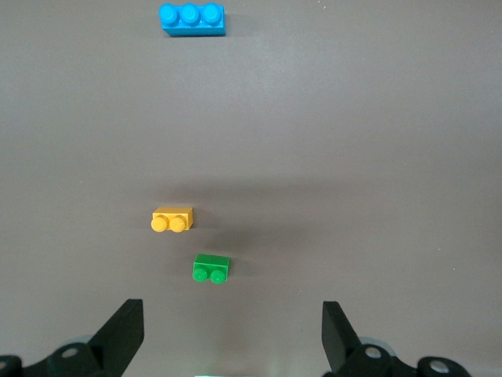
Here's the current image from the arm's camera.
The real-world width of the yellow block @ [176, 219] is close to 7 cm.
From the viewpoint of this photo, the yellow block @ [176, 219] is 52 cm away.
